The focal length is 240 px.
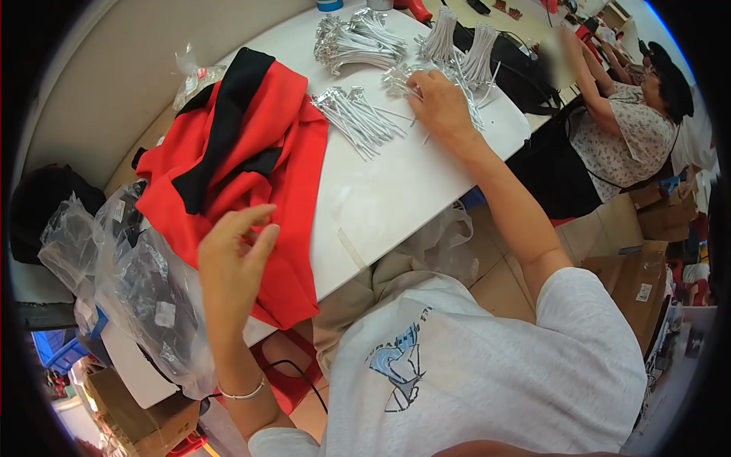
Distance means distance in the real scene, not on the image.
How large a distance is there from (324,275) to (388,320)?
0.554 ft

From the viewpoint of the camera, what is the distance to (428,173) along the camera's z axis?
0.321 m

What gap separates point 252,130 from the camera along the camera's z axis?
259 millimetres

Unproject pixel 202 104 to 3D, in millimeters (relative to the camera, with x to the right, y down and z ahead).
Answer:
(-298, -230, 295)

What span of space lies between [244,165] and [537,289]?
16.66 inches

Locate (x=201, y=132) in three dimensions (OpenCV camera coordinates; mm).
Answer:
(-269, -161, 281)

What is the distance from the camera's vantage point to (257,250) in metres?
0.208

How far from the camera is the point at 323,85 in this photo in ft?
1.103

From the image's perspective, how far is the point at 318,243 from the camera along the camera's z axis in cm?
31.4

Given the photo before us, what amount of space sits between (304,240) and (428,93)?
0.250 metres

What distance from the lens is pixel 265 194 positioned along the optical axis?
30.1cm

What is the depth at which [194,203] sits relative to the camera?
0.235 meters

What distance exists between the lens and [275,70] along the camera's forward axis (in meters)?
0.253

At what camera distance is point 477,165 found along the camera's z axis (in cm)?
27.5

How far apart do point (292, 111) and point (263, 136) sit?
0.060m

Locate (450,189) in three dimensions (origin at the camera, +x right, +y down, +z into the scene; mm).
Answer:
(117, -62, 318)
